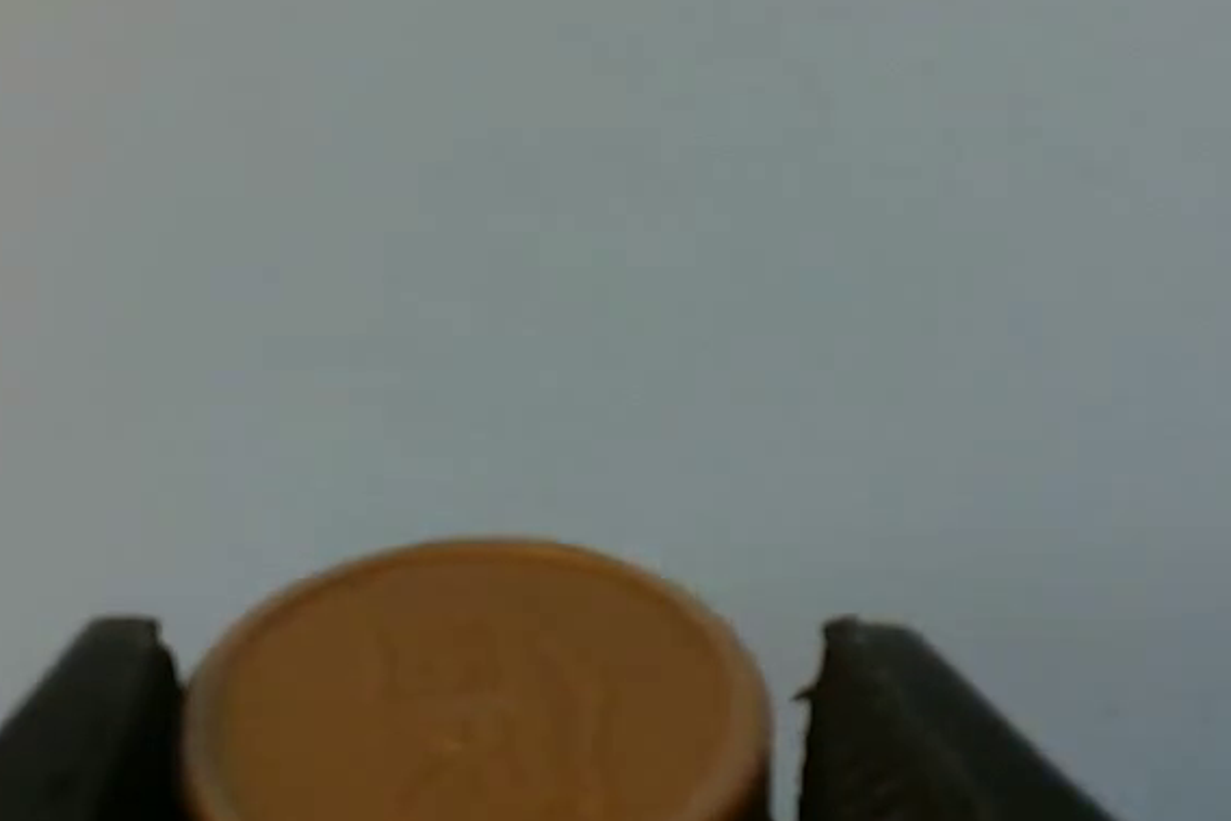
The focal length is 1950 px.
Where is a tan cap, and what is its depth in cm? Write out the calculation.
Position in the image: (477, 711)
Endpoints: (185, 785), (766, 785)
Size in the image = 766 - 185 = 581 px
Real size: about 2.8 cm
Depth = focal length * real size / size in the image = 1950 * 2.8 / 581 = 9.4 cm
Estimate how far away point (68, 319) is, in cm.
27.7
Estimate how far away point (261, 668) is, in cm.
10.4
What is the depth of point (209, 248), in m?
0.278
